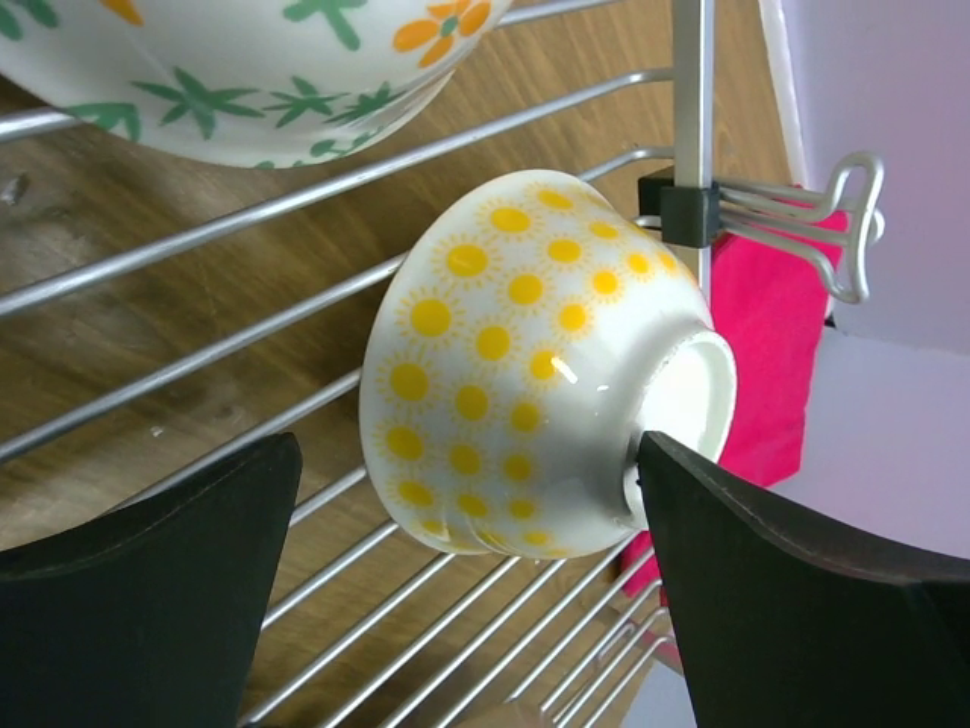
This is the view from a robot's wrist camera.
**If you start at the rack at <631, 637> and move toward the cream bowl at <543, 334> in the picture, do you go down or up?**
Up.

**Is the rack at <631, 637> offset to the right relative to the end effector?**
Yes.

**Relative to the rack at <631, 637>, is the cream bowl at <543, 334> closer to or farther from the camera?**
Closer.

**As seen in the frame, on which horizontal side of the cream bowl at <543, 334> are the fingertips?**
Left.

